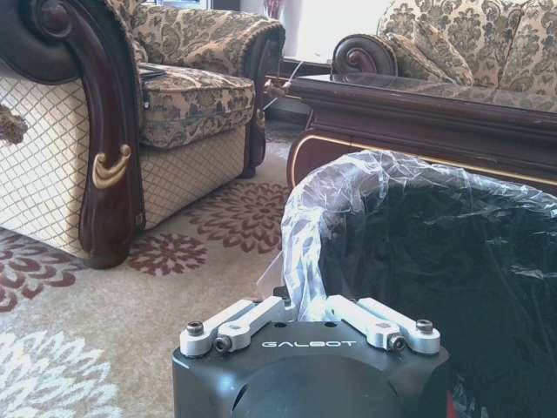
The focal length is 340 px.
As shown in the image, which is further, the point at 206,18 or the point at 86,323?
the point at 206,18

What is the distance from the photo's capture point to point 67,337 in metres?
0.690

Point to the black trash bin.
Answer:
(418, 236)

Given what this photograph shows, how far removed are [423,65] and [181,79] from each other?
1.301m

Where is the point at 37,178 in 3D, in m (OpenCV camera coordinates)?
(-0.562, -0.082, 0.796)

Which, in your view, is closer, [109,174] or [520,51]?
[109,174]

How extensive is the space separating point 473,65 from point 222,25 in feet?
5.044

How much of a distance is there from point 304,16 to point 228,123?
6.195ft

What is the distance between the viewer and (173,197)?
3.581 feet

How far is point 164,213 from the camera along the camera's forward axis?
3.508ft

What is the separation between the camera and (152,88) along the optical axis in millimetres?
855

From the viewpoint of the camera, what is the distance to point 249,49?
1292 mm

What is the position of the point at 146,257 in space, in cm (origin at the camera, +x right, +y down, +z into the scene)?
(-37.4, 12.2, 96.8)

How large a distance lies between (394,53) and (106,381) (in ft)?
5.875

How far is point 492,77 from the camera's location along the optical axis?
2013 millimetres

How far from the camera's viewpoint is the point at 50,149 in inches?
30.23

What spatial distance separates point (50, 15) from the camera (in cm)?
59.5

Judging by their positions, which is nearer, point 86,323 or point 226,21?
point 86,323
